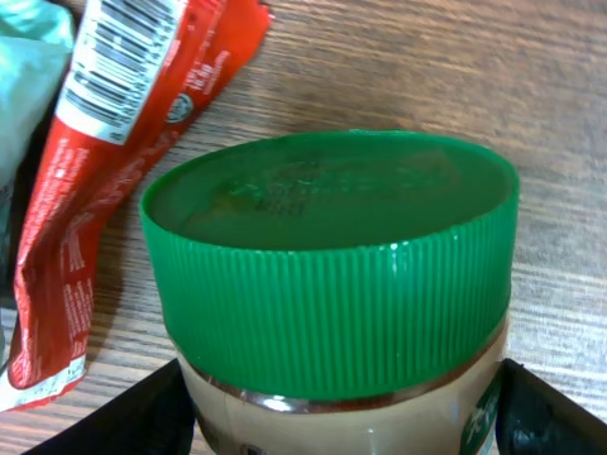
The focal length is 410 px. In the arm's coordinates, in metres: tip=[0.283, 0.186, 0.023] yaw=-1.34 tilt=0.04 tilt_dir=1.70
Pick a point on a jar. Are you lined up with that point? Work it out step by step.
Jar: at (330, 235)
Spot straight below the gripper: (349, 292)
Gap right in the picture ~ 0.000 m
Gap up in the picture ~ 0.046 m
Picture right, in the arm's axes = (cos(yaw), sin(yaw)) = (cos(-1.34), sin(-1.34)) = (0.229, -0.973)
Picture up, in the arm's axes = (-sin(yaw), cos(yaw)) = (0.973, 0.229)
Move = gap right * picture right + gap up * picture up = 0.000 * (0.229, -0.973) + 0.046 * (0.973, 0.229) = (0.045, 0.011) m
Target = tip + move = (0.283, 0.186) + (0.045, 0.011) = (0.328, 0.197) m
Distance to move = sqrt(0.045**2 + 0.011**2) = 0.046 m
Lined up (within 0.02 m)? 0.046 >= 0.02, so no
